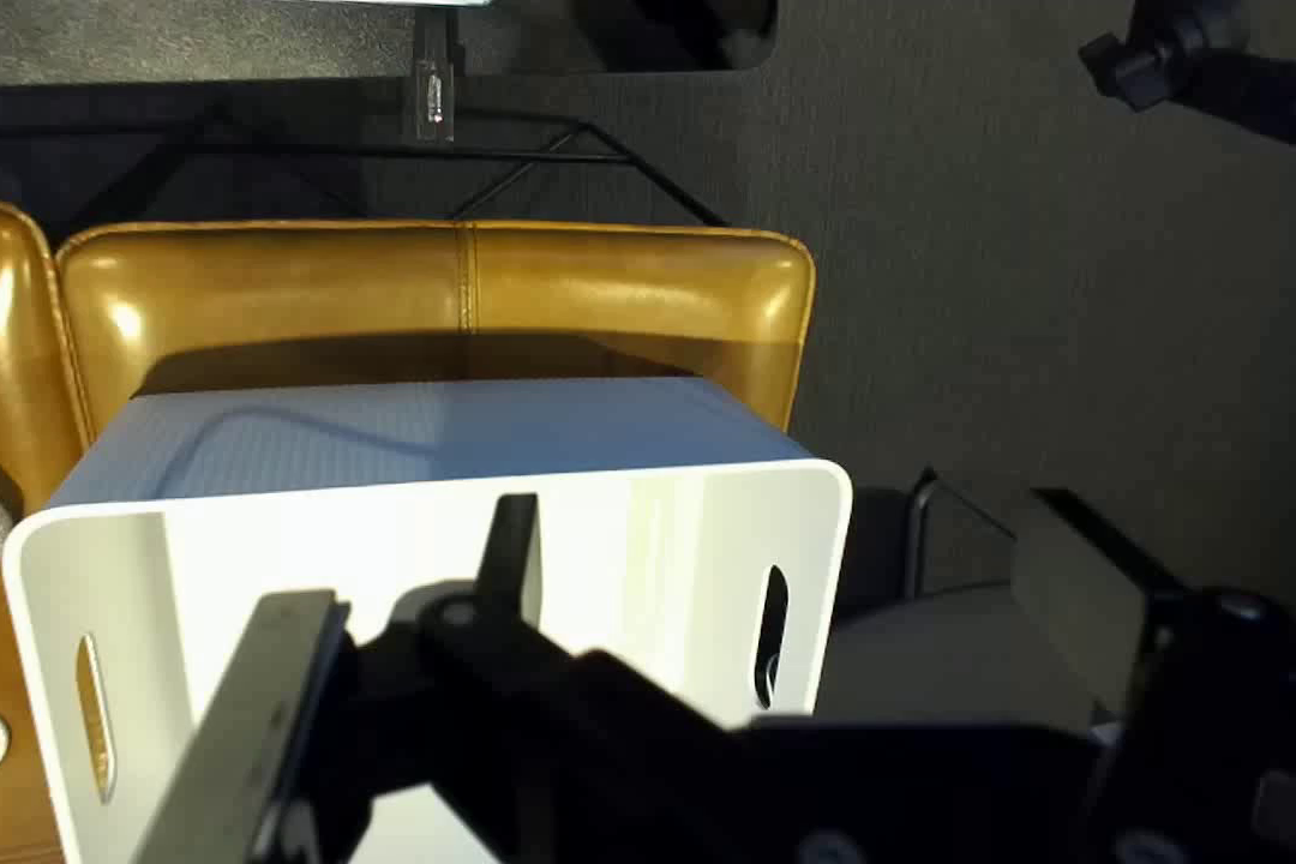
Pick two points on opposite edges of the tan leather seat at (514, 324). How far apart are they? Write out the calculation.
Actual size ≈ 43.7 cm
Edges: (69, 328), (807, 323)
Size in the image = √((807 − 69)² + (328 − 323)²) = 738 px
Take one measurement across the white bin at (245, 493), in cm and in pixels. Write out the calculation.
Actual size ≈ 37.8 cm
Edges: (22, 655), (842, 472)
Size in the image = √((842 − 22)² + (655 − 472)²) = 840 px
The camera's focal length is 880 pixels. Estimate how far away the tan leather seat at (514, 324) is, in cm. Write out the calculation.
Distance = focal length × actual size / size in the image = 880 × 43.7 / 738 = 52.1 cm
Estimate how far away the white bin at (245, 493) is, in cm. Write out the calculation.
Distance = focal length × actual size / size in the image = 880 × 37.8 / 840 = 39.6 cm
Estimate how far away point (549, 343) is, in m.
0.55
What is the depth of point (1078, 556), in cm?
13.7
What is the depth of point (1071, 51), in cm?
134.3
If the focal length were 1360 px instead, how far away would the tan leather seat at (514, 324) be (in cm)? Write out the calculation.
Distance = focal length × actual size / size in the image = 1360 × 43.7 / 738 = 80.5 cm
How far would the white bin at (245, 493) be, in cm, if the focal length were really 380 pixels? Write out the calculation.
Distance = focal length × actual size / size in the image = 380 × 37.8 / 840 = 17.1 cm
